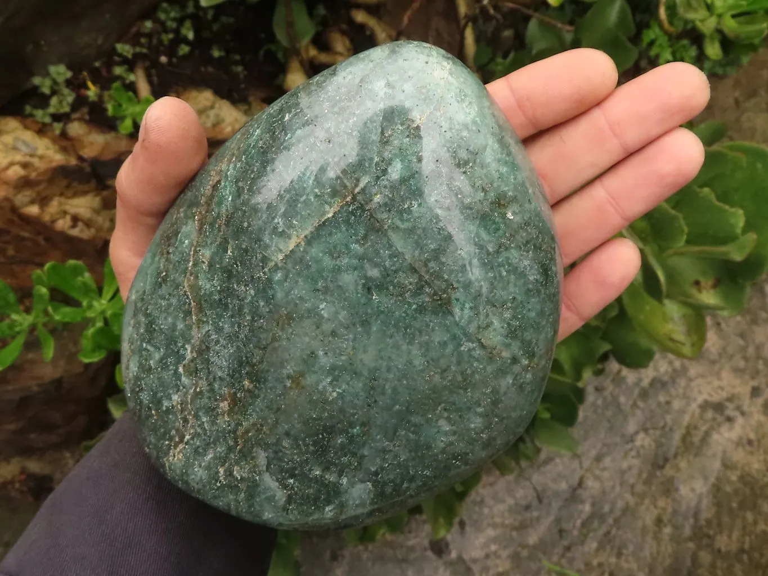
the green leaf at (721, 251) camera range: 0.349 m
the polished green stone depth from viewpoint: 0.279 m
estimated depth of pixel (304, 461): 0.287 m
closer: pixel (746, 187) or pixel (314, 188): pixel (314, 188)
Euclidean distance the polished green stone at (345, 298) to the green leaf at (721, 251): 0.148 m
